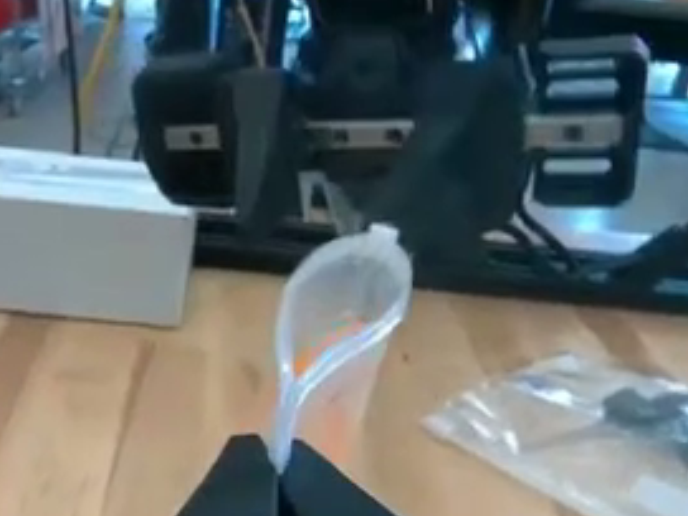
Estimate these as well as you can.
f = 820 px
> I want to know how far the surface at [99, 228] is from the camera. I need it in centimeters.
48.6 centimetres
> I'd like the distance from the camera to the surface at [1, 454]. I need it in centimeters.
37.0 centimetres
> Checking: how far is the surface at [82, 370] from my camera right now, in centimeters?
45.4 centimetres
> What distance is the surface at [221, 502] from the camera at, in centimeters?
8.0 centimetres
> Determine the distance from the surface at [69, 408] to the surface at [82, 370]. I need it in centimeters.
4.1 centimetres
